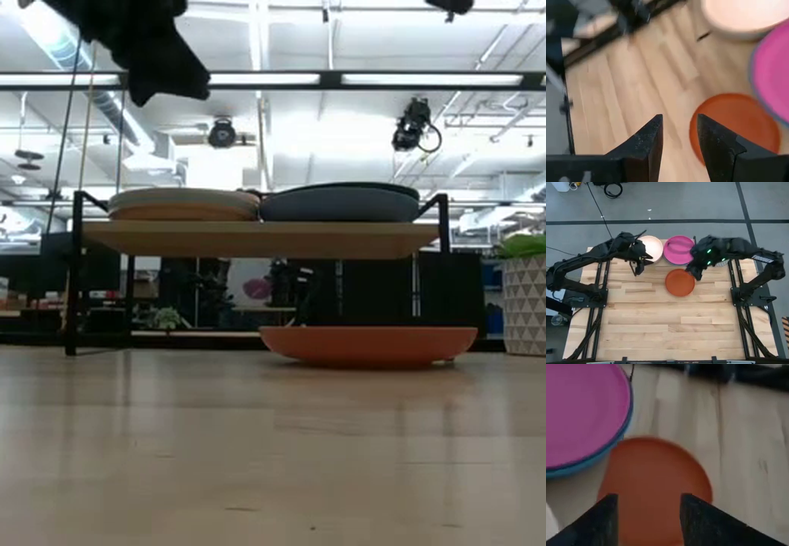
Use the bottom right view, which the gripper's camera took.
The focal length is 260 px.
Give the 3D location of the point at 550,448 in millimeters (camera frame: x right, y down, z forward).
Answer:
(-108, -6, 226)

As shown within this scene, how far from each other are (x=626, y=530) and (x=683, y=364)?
45.0 centimetres

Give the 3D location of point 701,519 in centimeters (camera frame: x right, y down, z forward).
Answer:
(1.1, 2.1, 8.5)

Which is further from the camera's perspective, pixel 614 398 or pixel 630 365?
pixel 630 365

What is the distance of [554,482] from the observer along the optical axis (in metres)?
0.240

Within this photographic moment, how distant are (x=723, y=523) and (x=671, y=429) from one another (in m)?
0.460

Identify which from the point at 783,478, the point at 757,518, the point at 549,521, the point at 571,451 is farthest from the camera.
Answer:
the point at 783,478

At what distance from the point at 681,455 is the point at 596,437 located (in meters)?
0.235

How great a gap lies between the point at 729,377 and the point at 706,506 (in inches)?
24.07

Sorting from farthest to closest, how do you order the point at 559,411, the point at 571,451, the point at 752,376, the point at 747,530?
the point at 752,376 > the point at 559,411 > the point at 571,451 > the point at 747,530

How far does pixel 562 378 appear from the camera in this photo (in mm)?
282

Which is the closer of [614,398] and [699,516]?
[699,516]

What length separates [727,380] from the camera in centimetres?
65.7

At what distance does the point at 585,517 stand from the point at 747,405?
1.985 ft

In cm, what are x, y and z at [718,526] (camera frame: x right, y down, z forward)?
(1.4, 2.1, 7.7)

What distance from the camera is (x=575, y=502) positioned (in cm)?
23.3

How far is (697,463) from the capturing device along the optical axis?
17.67 inches

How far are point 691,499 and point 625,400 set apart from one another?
192 mm

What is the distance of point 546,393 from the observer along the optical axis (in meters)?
0.267

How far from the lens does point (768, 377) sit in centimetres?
67.0

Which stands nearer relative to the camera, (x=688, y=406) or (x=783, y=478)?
(x=783, y=478)

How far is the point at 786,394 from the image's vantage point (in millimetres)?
690

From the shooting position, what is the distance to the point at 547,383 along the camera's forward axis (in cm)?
27.5
